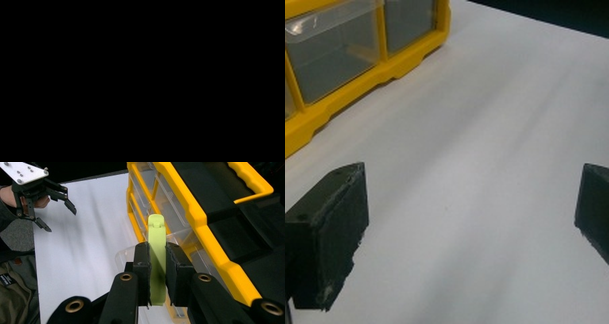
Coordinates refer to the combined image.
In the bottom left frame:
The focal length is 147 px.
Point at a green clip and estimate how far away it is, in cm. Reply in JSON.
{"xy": [156, 260], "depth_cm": 8.7}
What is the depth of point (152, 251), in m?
0.087
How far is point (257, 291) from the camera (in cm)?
14.2
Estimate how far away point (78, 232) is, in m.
0.502
